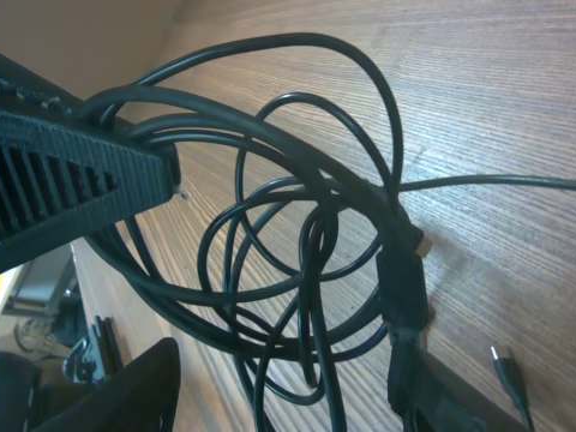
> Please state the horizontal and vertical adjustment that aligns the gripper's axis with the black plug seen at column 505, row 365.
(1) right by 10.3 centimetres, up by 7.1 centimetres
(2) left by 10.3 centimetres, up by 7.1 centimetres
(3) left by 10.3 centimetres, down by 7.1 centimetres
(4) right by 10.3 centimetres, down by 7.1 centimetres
4
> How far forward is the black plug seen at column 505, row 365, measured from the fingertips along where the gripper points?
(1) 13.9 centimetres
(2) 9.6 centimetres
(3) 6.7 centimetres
3
